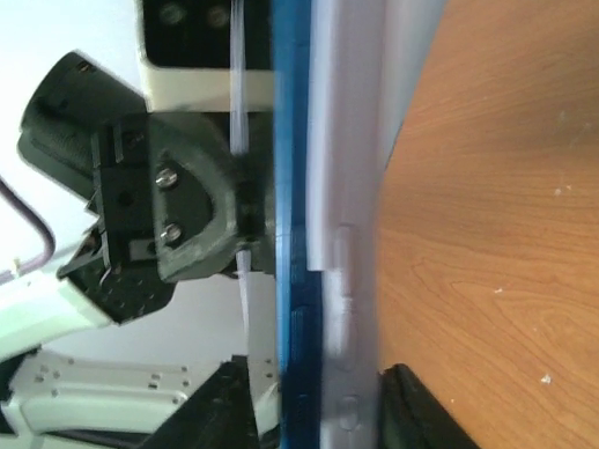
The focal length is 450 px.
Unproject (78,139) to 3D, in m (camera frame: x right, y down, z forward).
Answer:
(-0.118, -0.045, 0.243)

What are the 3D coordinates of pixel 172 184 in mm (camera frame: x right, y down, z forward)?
(-47, -15, 168)

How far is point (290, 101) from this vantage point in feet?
0.232

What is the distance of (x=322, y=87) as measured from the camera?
67 millimetres

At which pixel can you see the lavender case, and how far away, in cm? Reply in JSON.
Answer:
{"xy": [345, 124], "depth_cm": 6.7}

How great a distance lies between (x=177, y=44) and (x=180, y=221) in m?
0.069

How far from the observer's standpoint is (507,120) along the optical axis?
0.399 meters

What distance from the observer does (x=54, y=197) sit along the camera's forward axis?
0.685m

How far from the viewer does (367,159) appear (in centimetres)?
6.9

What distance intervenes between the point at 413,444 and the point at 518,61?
43.4 centimetres

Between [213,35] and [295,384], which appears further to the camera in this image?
[213,35]

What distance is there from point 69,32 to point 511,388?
702 millimetres

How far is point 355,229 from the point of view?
71 mm

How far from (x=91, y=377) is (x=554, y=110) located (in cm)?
45.7

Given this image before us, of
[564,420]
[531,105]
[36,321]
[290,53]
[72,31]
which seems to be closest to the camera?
[290,53]

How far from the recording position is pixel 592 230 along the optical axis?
27.1cm

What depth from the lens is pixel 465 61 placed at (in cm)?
52.2

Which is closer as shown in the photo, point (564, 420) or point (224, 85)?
point (224, 85)
